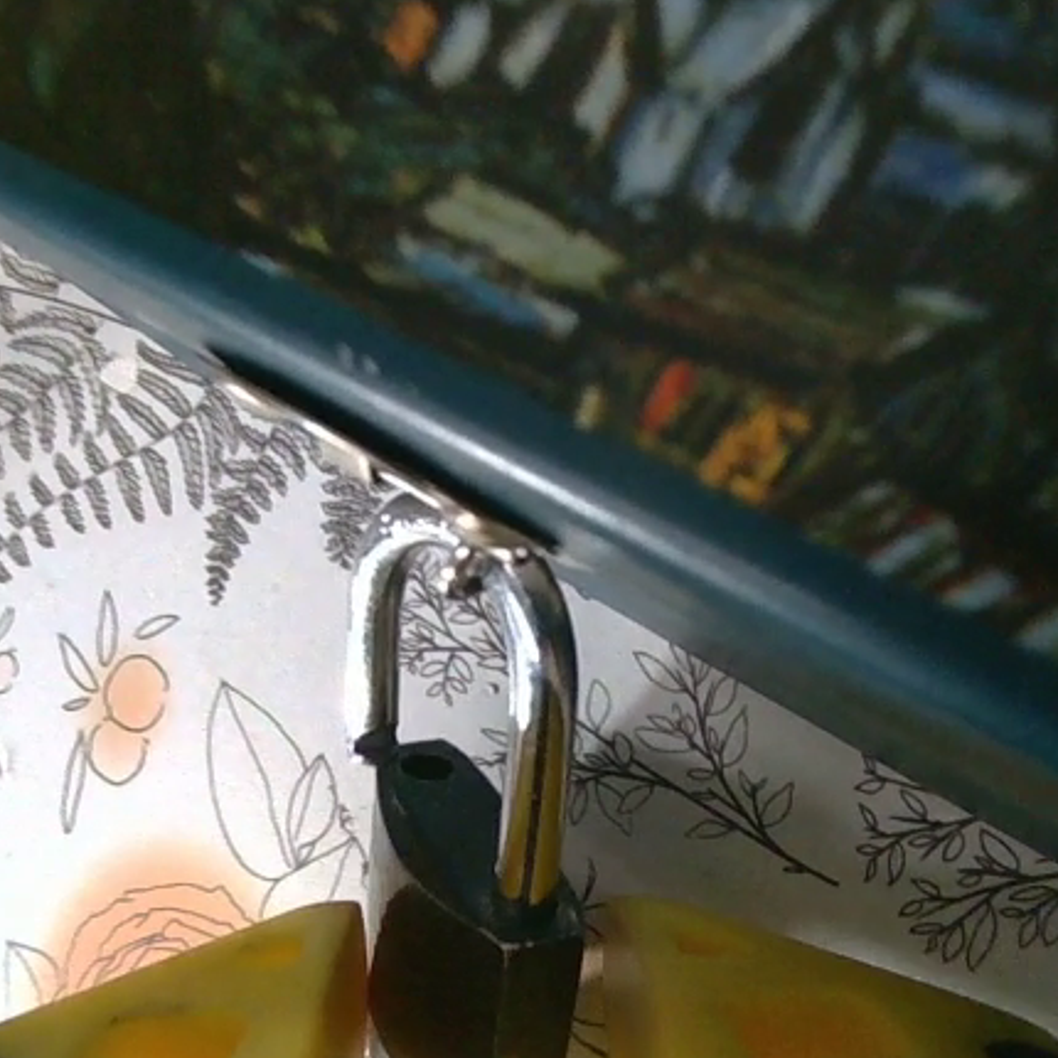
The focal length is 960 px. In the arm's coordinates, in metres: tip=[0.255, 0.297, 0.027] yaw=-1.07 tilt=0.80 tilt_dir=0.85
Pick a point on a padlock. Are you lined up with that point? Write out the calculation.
Padlock: pixel (463, 965)
Spot straight below the gripper: (482, 946)
Gap right in the image: about 0.004 m
Gap up in the image: about 0.000 m
Image right, in the arm's axes = (cos(yaw), sin(yaw)) = (cos(-1.07), sin(-1.07)) = (0.480, -0.877)
Image up, in the arm's axes = (-sin(yaw), cos(yaw)) = (0.877, 0.480)
Move = gap right * image right + gap up * image up = 0.004 * (0.480, -0.877) + 0.000 * (0.877, 0.480) = (0.002, -0.004) m
Target = tip + move = (0.255, 0.297) + (0.002, -0.004) = (0.257, 0.293) m
Distance to move = sqrt(0.002^2 + (-0.004)^2) = 0.004 m
Lined up (within 0.02 m)? 0.004 < 0.02, so yes
